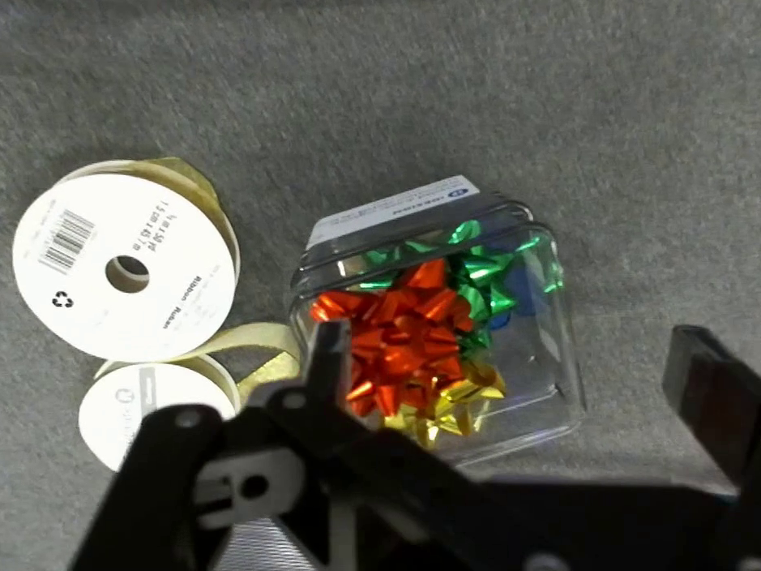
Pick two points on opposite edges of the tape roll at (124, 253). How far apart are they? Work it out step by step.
Real size ≈ 10.2 cm
Opposite edges: (14, 266), (239, 256)
Apparent size = √((239 − 14)² + (266 − 256)²) = 225 px
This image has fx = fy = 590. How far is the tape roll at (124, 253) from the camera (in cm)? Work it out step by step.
Distance from the camera = focal length × real size ÷ apparent size = 590 × 10.2 ÷ 225 = 26.7 cm
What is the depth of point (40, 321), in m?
0.314
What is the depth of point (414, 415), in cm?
24.9
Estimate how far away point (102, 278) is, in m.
0.287
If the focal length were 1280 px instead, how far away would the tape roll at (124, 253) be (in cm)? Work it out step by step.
Distance from the camera = focal length × real size ÷ apparent size = 1280 × 10.2 ÷ 225 = 58.0 cm
